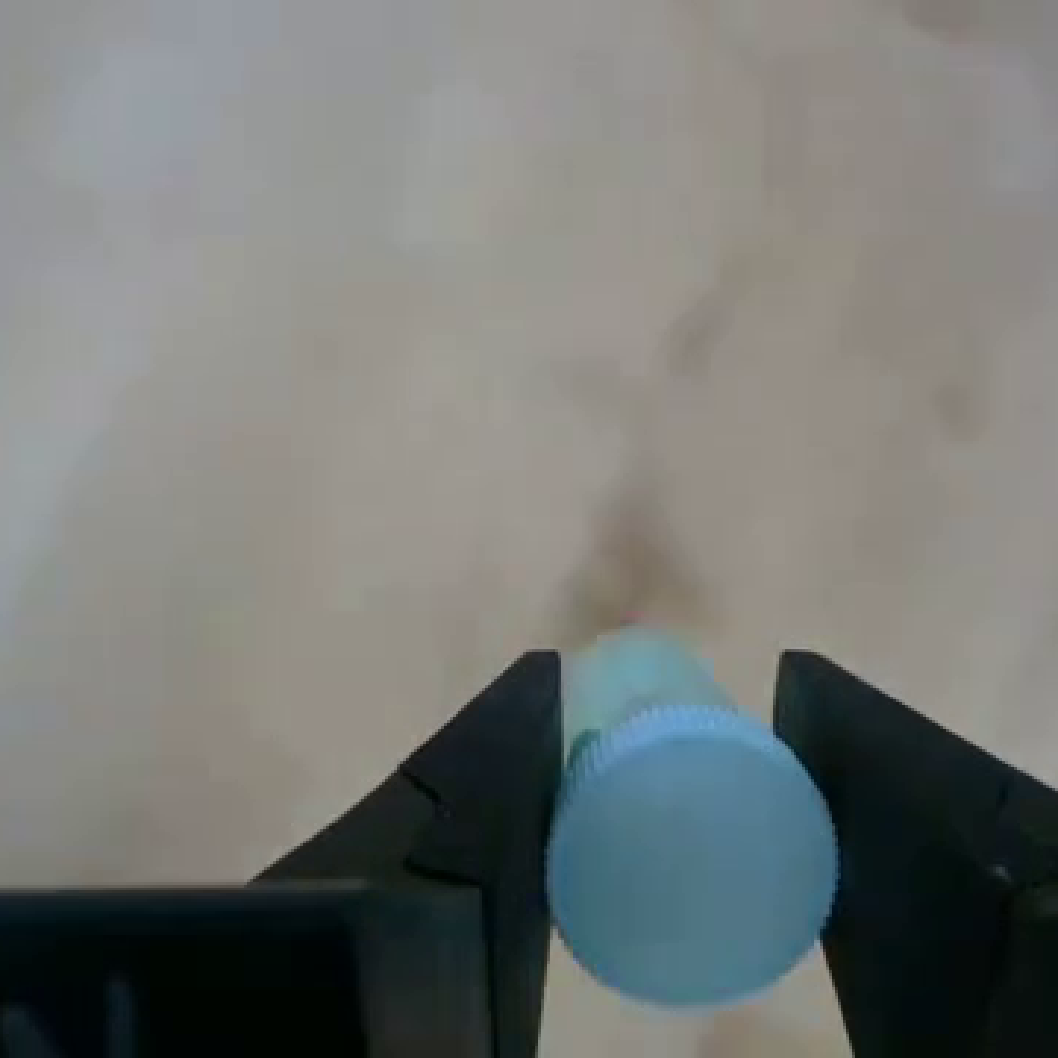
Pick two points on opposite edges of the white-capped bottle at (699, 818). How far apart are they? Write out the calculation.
True size ≈ 2.4 cm
Edges: (553, 818), (830, 818)
Size in pixels = 830 - 553 = 277 px
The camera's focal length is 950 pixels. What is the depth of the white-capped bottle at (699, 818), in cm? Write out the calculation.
Distance = focal length × true size / size in pixels = 950 × 2.4 / 277 = 8.2 cm
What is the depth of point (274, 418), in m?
0.28
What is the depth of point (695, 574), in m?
0.29
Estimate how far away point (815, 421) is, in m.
0.29
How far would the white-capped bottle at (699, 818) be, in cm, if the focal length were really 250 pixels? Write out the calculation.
Distance = focal length × true size / size in pixels = 250 × 2.4 / 277 = 2.2 cm
